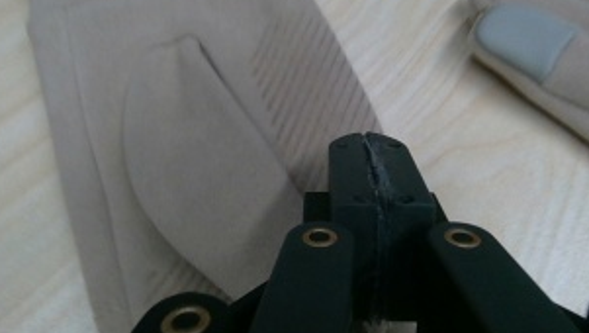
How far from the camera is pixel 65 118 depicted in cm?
13.2

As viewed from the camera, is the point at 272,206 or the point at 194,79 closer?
the point at 272,206

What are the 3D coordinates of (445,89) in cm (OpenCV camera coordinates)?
(5.0, -2.6, 13.7)

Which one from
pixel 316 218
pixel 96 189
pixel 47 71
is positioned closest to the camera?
pixel 316 218

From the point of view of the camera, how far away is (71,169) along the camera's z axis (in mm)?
126

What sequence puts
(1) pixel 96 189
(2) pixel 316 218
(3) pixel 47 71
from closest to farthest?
1. (2) pixel 316 218
2. (1) pixel 96 189
3. (3) pixel 47 71

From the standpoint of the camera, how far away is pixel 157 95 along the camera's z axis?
0.409 feet

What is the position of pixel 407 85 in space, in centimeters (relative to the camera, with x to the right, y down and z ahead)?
(3.8, -2.7, 13.7)

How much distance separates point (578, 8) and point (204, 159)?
0.140 metres

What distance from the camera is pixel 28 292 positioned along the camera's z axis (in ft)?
0.370

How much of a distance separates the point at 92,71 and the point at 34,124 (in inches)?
0.91

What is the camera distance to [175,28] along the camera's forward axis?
0.145 metres

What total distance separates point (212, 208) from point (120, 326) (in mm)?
39

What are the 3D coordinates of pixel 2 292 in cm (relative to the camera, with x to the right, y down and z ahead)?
(-7.2, 3.1, 11.3)

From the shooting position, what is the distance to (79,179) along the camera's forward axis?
0.124 metres

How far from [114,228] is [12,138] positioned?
5.4 cm

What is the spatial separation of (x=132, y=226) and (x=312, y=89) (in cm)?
6.0

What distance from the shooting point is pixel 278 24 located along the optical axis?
0.480 feet

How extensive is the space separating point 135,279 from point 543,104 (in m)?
0.126

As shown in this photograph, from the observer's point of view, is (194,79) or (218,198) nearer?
(218,198)

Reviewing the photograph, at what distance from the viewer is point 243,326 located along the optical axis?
6.4 cm

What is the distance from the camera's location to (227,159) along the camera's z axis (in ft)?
0.351

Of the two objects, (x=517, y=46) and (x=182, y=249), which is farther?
(x=517, y=46)
